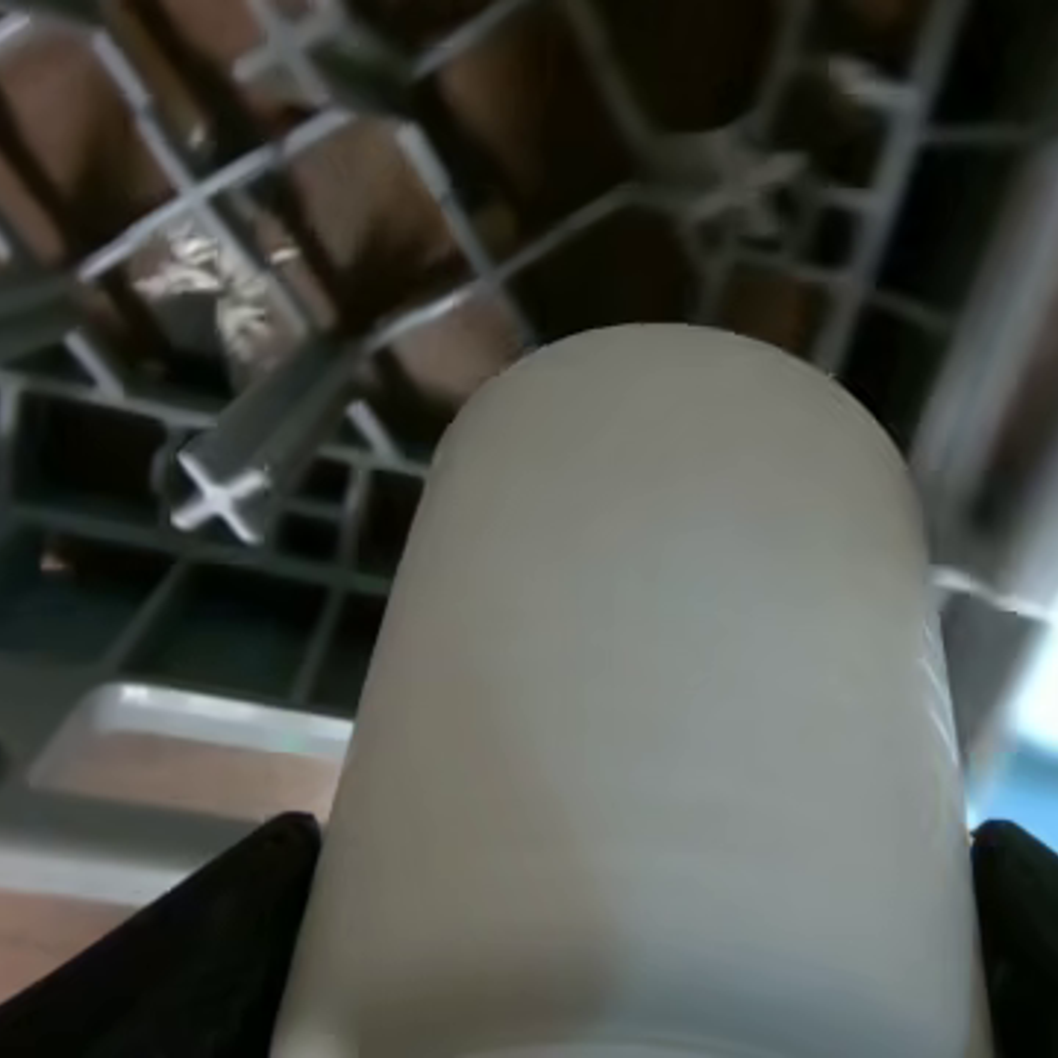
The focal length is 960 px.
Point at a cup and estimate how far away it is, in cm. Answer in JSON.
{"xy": [642, 733], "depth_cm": 7.4}
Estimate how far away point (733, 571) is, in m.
0.086
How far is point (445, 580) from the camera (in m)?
0.091
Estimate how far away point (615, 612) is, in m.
0.082
